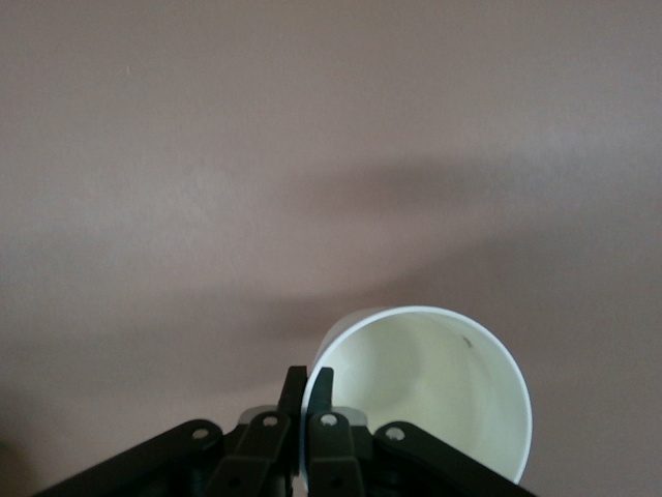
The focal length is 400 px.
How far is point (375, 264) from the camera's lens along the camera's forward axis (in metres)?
0.276

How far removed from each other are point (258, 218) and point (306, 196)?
1.42 inches

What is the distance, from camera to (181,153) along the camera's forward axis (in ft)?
0.861

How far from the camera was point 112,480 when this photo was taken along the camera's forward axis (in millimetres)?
92

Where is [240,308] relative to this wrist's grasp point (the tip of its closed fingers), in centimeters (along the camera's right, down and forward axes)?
(-5.4, -2.4, 11.2)

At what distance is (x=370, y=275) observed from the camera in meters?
0.277

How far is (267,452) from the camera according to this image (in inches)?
3.96

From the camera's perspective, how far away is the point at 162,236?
0.880ft

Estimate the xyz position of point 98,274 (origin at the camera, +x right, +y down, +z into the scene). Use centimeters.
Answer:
(-16.0, 1.5, 27.0)

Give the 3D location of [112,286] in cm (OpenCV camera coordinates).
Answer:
(-15.1, 2.3, 27.1)

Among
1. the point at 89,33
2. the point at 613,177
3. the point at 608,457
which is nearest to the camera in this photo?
the point at 89,33

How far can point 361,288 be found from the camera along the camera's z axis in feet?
0.911

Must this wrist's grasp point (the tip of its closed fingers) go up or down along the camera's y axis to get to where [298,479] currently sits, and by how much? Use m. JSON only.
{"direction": "down", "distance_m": 0.081}

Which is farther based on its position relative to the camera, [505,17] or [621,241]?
[621,241]

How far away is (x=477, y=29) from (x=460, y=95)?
0.043 meters

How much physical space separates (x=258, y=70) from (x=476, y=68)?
0.470 feet

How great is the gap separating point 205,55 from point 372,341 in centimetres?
20.6

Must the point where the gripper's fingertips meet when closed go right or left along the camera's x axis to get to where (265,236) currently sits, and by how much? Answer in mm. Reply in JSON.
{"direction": "left", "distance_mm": 36}

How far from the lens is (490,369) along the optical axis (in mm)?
154

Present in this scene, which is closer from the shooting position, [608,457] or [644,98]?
[644,98]

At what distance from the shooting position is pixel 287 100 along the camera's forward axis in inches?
10.27

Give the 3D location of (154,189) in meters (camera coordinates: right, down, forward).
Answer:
(-0.119, -0.042, 0.264)

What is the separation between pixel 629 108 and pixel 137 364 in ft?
1.251

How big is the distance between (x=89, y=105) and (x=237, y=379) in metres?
0.207

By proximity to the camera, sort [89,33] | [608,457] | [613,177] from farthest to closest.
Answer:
1. [608,457]
2. [613,177]
3. [89,33]

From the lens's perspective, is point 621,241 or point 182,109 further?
point 621,241

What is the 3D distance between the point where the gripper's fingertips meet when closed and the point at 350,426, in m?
0.044
